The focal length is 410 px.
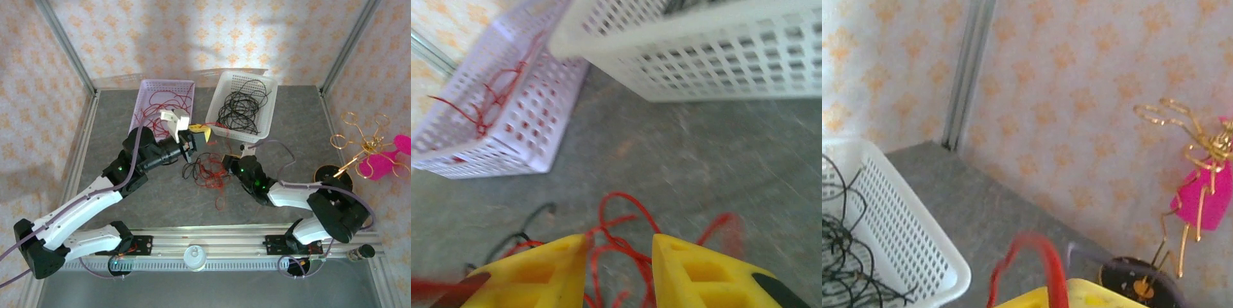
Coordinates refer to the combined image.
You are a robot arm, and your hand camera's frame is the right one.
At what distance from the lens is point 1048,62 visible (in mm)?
788

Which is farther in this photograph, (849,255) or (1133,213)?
(1133,213)

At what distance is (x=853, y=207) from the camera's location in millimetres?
633

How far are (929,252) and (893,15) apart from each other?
412 mm

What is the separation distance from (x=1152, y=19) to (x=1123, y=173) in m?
0.28

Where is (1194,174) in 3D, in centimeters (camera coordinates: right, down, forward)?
(26.2, 3.2, 61.4)

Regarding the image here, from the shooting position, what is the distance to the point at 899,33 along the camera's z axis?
723 millimetres

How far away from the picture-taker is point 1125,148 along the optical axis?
0.74 m

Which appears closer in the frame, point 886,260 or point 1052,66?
point 886,260

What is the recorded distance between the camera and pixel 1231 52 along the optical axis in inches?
23.76

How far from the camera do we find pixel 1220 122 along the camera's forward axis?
635 millimetres

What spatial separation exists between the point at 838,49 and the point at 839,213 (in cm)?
25.2

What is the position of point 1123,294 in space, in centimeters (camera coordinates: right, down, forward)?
(15.2, 22.1, 62.7)

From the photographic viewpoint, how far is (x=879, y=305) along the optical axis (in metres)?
0.51

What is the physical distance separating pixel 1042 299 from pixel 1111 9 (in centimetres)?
68.6

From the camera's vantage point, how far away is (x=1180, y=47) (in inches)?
25.37

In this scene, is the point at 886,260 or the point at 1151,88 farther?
the point at 1151,88

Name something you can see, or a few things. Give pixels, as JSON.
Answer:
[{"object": "red cable", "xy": [1048, 266]}]
